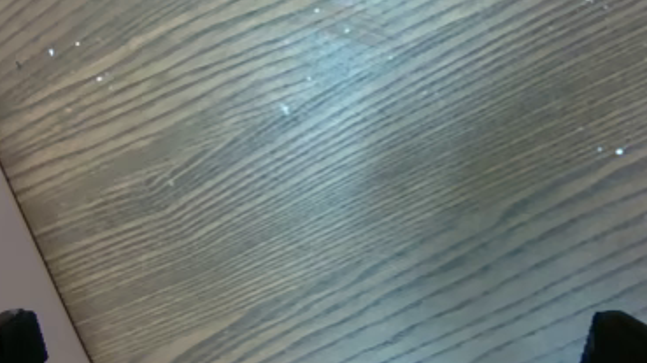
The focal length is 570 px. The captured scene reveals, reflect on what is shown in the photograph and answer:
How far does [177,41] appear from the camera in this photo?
301 millimetres

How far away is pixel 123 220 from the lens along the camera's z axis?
1.069 ft

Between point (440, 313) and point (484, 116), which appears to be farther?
point (440, 313)

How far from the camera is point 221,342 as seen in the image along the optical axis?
1.084 ft

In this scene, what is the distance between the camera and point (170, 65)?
304 mm

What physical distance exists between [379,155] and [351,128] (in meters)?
0.020

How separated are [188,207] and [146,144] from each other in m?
0.042

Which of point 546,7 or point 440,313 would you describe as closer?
point 546,7

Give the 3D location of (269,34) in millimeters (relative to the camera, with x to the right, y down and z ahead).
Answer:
(-29, -77, 292)

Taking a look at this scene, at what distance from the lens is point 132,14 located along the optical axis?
0.302m

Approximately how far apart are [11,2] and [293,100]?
17.5 cm

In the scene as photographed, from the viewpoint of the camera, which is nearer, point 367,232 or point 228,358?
point 367,232

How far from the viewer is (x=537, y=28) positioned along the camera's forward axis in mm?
271

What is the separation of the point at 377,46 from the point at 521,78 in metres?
0.072

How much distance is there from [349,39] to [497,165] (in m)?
0.097

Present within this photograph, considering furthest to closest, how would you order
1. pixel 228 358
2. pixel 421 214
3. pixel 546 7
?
pixel 228 358, pixel 421 214, pixel 546 7

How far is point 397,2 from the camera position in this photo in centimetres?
27.9

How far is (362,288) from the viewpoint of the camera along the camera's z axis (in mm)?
310

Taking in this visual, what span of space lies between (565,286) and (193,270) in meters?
0.197

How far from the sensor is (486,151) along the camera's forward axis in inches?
11.26

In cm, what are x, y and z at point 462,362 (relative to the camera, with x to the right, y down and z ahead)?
(7.2, 9.4, 30.9)

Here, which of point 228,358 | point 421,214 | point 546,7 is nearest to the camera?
point 546,7

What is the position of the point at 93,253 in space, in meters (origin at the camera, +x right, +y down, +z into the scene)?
(-0.135, 0.042, 0.333)
